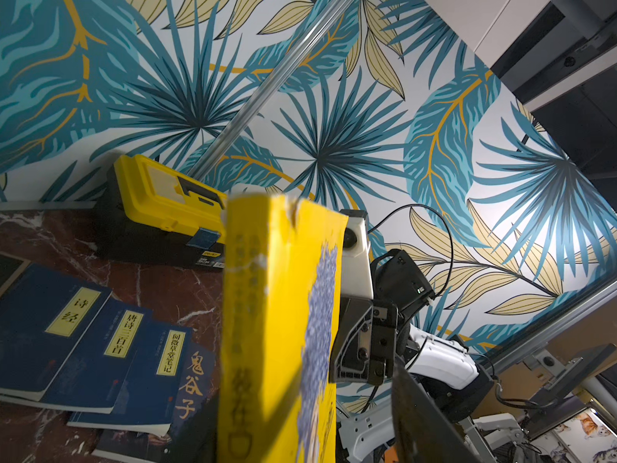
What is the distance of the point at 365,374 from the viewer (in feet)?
0.70

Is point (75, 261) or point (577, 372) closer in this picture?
point (75, 261)

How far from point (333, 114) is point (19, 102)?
2.126 feet

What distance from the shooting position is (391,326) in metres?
0.24

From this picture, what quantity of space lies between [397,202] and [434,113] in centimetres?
24.8

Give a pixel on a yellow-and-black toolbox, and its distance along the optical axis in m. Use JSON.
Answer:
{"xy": [166, 200], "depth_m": 0.553}

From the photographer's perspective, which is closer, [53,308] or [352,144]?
[53,308]

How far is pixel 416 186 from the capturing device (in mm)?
735

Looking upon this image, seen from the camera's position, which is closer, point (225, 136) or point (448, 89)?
point (448, 89)

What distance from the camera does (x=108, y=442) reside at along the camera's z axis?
0.38 m

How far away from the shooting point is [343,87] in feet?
2.49

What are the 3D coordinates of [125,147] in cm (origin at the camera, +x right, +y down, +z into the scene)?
(-42.9, -18.6, 62.7)

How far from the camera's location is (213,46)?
0.59 meters

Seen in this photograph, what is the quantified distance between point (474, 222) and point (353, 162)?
1.243 feet

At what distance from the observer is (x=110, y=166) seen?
634 mm

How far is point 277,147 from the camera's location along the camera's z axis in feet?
2.72

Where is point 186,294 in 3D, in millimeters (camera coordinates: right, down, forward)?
(-313, 151, 681)

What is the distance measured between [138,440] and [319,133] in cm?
75.4
